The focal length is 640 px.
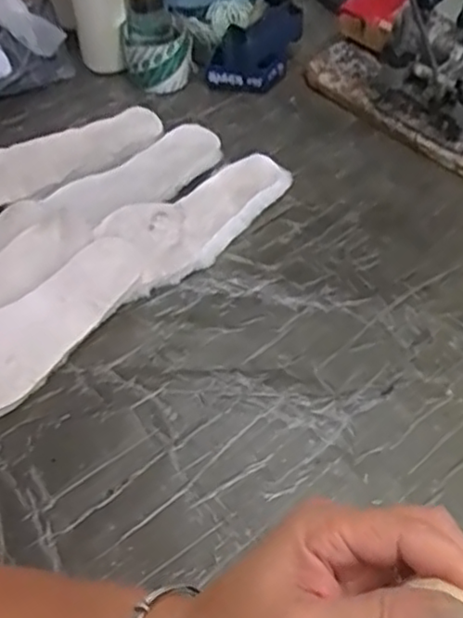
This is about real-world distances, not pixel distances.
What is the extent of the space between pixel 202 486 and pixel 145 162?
41.3 cm

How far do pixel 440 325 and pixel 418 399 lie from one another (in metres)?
0.091

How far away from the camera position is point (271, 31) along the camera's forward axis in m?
0.883

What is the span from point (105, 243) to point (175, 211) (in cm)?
9.0

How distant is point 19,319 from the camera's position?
630mm

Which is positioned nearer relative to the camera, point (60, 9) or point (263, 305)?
point (263, 305)

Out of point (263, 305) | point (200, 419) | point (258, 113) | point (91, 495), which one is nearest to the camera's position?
point (91, 495)

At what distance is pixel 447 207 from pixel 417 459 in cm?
33.2

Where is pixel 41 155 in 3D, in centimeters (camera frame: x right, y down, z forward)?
(-21.3, -16.3, 79.3)

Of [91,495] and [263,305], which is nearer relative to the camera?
[91,495]

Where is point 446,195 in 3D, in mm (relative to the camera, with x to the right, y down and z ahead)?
(246, -122, 760)

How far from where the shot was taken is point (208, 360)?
62.3 centimetres

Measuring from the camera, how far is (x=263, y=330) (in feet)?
2.108

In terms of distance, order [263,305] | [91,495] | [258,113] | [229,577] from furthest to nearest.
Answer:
[258,113] > [263,305] > [91,495] > [229,577]

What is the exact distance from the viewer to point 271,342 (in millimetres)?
631

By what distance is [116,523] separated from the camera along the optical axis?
1.679ft

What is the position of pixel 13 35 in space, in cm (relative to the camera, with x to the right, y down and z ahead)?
(-26.0, -31.6, 87.9)

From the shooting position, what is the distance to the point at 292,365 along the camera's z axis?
61.2 cm

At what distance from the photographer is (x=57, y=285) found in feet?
2.147

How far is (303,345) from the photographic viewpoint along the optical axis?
0.625 m

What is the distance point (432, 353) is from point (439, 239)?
158 millimetres

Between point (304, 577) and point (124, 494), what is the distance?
33.1cm

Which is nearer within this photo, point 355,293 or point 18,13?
point 355,293
